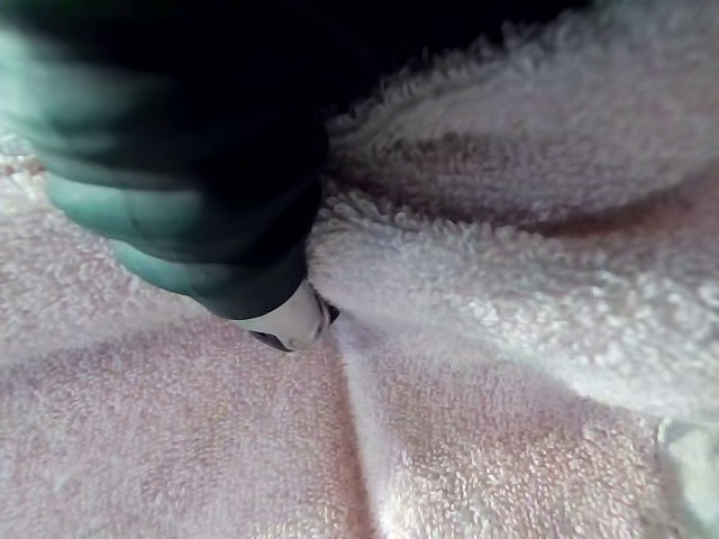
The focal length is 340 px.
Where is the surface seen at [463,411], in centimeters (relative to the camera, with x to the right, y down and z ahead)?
(4.3, 4.9, 12.7)

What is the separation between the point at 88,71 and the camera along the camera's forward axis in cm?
3.4

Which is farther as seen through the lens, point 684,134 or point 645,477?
point 645,477

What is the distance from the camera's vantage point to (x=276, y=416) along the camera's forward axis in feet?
0.427

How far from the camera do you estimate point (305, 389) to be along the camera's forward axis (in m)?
0.133

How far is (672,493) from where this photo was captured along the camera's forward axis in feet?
0.373

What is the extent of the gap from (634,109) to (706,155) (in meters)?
0.018

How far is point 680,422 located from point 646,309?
48 millimetres

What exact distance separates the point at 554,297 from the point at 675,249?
2.7 cm

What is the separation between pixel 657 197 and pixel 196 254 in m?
0.109

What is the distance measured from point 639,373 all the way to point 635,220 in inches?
1.52

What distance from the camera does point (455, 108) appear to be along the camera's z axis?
0.077 metres

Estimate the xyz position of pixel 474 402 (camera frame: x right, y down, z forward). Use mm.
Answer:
(47, 45, 127)

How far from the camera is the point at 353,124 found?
7.3 cm

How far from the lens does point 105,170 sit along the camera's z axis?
0.155 ft

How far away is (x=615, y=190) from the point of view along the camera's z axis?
86mm

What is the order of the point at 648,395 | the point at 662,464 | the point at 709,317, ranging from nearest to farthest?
the point at 709,317 → the point at 648,395 → the point at 662,464

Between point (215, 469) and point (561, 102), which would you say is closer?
point (561, 102)

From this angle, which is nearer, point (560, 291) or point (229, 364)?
point (560, 291)

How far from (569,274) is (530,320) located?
1.4 centimetres

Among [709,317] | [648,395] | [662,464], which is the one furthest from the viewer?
[662,464]

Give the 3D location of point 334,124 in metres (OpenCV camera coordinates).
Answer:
(-0.003, -0.033, 0.072)

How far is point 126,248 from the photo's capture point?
0.072 meters
